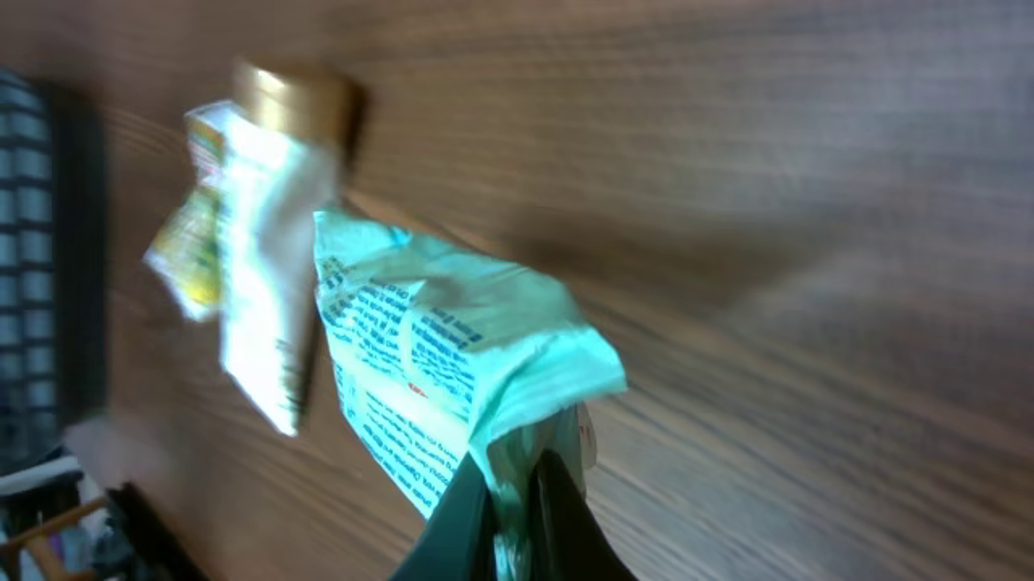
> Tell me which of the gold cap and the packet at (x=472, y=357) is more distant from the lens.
The gold cap is more distant.
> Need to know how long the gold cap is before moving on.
2.0in end to end.
